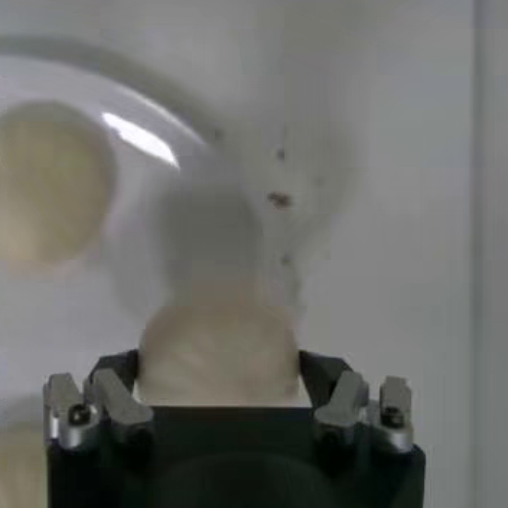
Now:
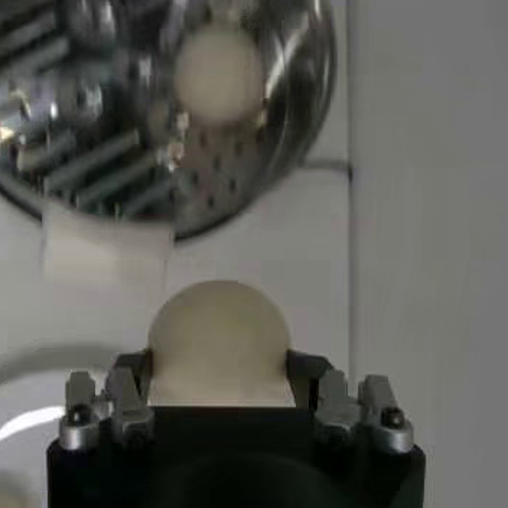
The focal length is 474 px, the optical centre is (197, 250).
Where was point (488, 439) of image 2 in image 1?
out of view
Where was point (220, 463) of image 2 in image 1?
on the gripper
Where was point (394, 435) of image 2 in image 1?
on the gripper
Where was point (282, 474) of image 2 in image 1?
on the gripper
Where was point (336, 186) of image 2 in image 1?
out of view
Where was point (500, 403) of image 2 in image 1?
out of view
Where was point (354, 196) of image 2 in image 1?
out of view
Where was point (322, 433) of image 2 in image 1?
on the gripper
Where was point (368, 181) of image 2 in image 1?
out of view
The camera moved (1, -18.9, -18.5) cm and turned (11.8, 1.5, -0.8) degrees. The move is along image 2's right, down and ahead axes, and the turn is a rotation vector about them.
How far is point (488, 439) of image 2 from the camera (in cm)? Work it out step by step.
Match in image 1: out of view, so can't triangulate
Estimated depth ≈ 41.7 cm
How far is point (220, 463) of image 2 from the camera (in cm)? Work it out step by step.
Match in image 1: it moves with the camera, so can't triangulate
Estimated depth ≈ 13.4 cm
